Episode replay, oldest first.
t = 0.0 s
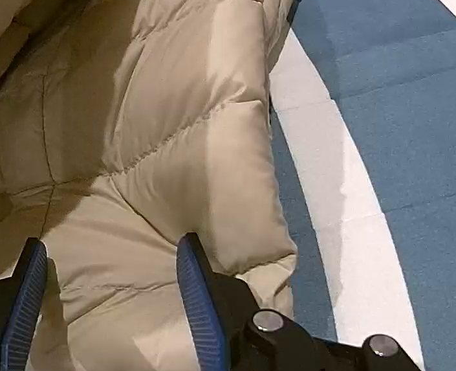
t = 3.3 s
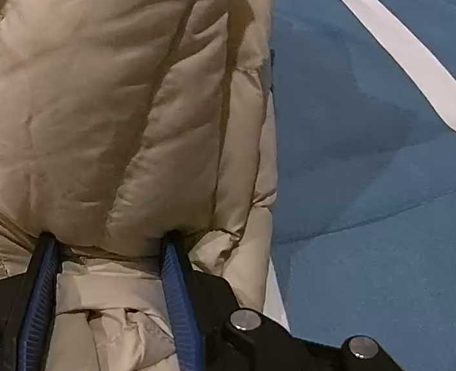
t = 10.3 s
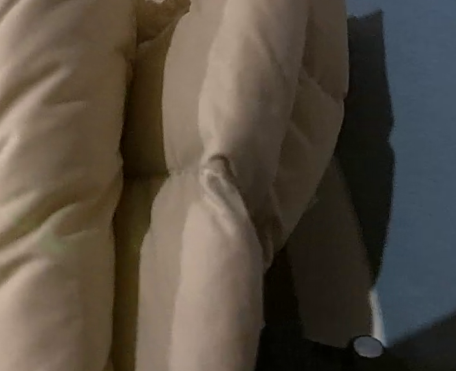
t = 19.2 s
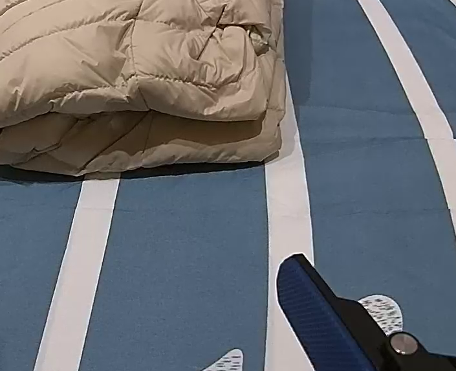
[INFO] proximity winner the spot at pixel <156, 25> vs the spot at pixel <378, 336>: the spot at pixel <378, 336>
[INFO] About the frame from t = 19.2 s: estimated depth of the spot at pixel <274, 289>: 8.8 in
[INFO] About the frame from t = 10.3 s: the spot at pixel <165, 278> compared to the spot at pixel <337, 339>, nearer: the spot at pixel <165, 278>
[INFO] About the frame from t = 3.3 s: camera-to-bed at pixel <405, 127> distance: 6.8 in
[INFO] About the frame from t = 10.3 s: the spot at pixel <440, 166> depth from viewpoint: 4.6 in
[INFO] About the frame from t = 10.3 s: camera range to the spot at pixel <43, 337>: 2.1 in
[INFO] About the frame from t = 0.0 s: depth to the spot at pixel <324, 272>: 5.4 in
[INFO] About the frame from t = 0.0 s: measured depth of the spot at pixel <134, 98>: 5.1 in
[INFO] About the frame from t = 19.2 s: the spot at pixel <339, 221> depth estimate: 9.6 in
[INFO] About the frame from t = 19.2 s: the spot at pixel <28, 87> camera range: 8.7 in
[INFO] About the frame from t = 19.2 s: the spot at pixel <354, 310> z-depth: 3.4 in
